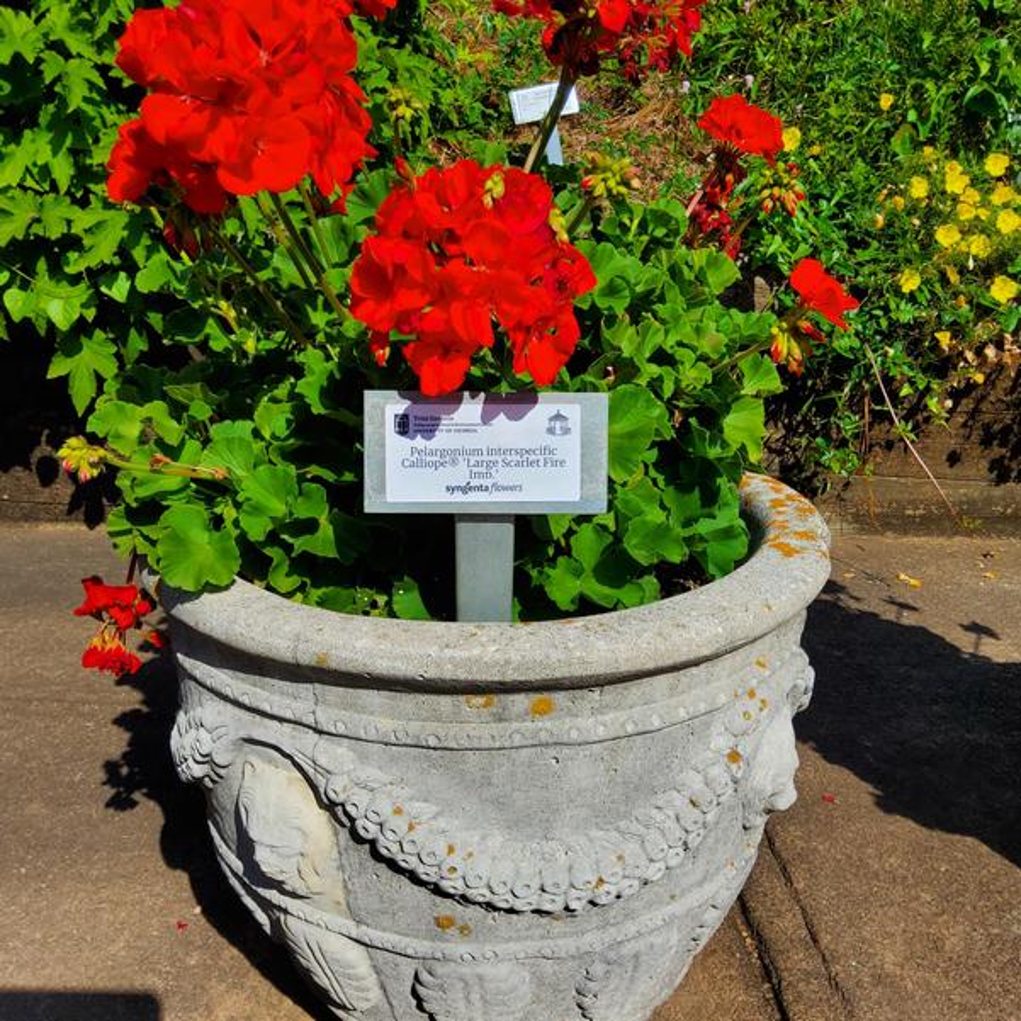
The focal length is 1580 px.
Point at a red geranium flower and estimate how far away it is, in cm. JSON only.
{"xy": [469, 274], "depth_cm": 74.5}
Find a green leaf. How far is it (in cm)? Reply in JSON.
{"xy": [632, 428], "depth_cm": 86.8}
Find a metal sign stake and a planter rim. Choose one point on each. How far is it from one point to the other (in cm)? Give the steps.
Metal sign stake: at (485, 566), depth ~ 85.1 cm
Planter rim: at (537, 643), depth ~ 79.2 cm
Offset in the image plane ~ 4.5 cm
Depth offset = 85.1 - 79.2 = 5.9 cm
Total distance = sqrt(offset in the image plane**2 + depth offset**2) = sqrt(4.5**2 + 5.9**2) = 7.4 cm
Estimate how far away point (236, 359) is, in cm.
101.1
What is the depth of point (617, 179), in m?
0.830
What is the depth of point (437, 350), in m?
0.771
